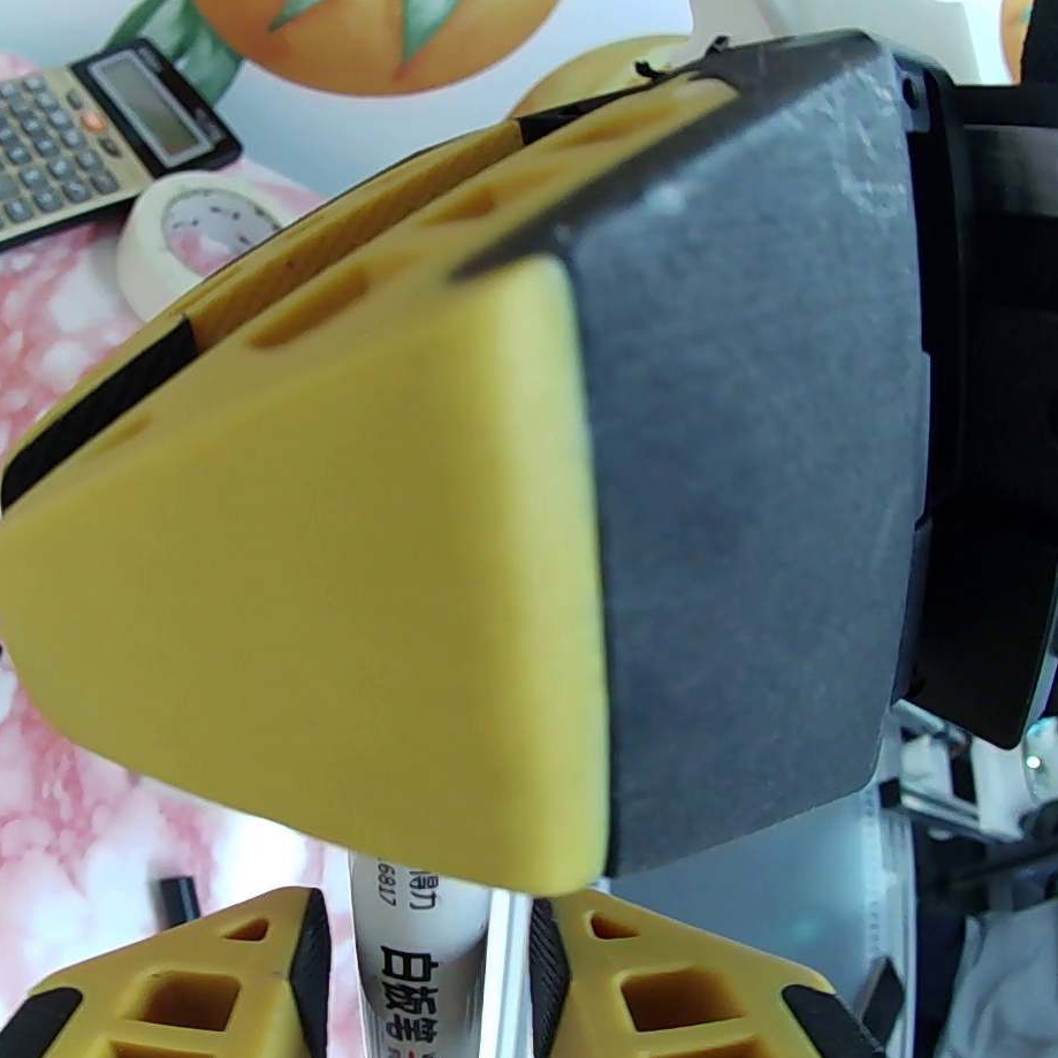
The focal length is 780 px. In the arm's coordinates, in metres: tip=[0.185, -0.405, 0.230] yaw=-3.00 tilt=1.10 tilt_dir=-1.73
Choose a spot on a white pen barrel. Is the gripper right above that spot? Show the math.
White pen barrel: at (406, 980)
Going straight down, the gripper lands at: (387, 893)
Error right in the image ≈ 0.000 m
Error up in the image ≈ -0.011 m
Image right, in the arm's axes = (cos(yaw), sin(yaw)) = (cos(-3.00), sin(-3.00)) = (-0.990, -0.141)
Image up, in the arm's axes = (-sin(yaw), cos(yaw)) = (0.141, -0.990)
Move = error right × image right + error up × image up = 0.000 × (-0.990, -0.141) + (-0.011) × (0.141, -0.990) = (-0.002, 0.011) m
Target = tip + move = (0.185, -0.405) + (-0.002, 0.011) = (0.183, -0.394) m
Length of the move = √((-0.002)² + 0.011²) = 0.011 m
Lined up (within 0.02 m)? 0.011 < 0.02, so yes
